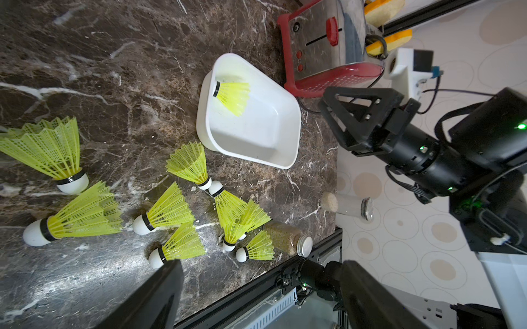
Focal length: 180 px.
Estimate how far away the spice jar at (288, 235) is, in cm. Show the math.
Real span ≈ 5.9 cm
Opposite edges: (281, 250), (294, 226)
Apparent span = √((294 − 281)² + (250 − 226)²) = 27 px
Depth = focal length × real span / apparent span = 180 × 5.9 / 27 = 39.3 cm
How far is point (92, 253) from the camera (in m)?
0.241
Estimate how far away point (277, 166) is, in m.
0.395
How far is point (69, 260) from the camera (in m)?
0.226
